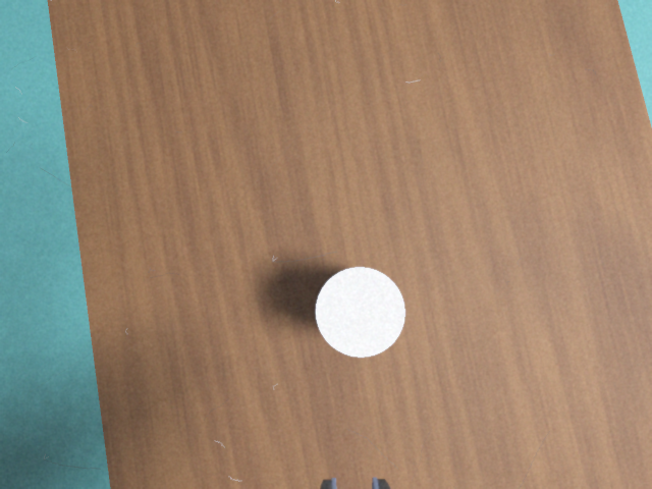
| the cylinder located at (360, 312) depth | 19.1 cm |
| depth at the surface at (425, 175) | 26.3 cm |
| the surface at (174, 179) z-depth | 27.9 cm |
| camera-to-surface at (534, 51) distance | 26.3 cm |
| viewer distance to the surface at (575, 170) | 25.5 cm |
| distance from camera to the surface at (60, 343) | 27.8 cm |
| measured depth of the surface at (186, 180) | 27.8 cm |
